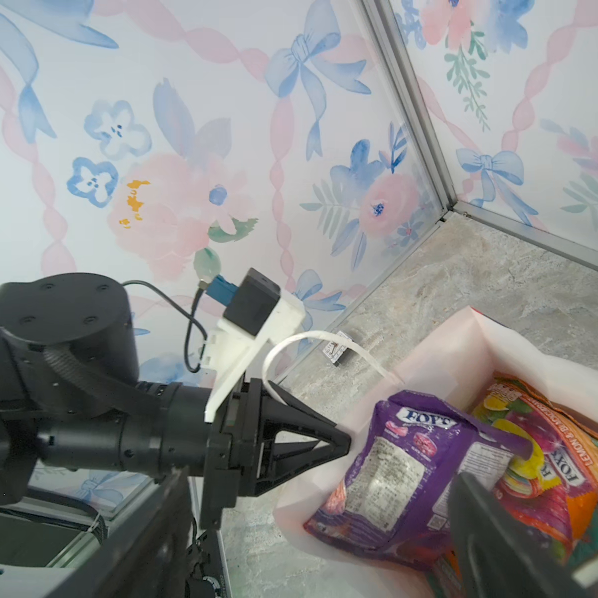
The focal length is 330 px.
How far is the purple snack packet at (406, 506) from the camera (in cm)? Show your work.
Real span ≈ 13.4 cm
Opposite edges: (375, 558), (463, 413)
Apparent span = √((463 - 375)² + (558 - 413)²) = 170 px
Distance = focal length · real span / apparent span = 330 · 13.4 / 170 = 26.0 cm
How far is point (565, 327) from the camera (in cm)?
45.8
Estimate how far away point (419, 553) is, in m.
0.27
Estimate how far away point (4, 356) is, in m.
0.17
